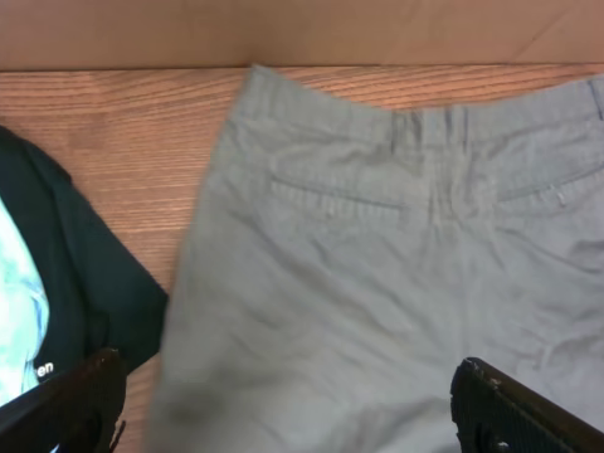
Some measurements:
After exchanging the two side halves of this picture, would the right half contain the part of the cloth near (x=414, y=239)?
No.
If I push the cloth near (x=414, y=239) from its right side, will it move away from the centre or toward the centre of the photo?
Toward the centre.
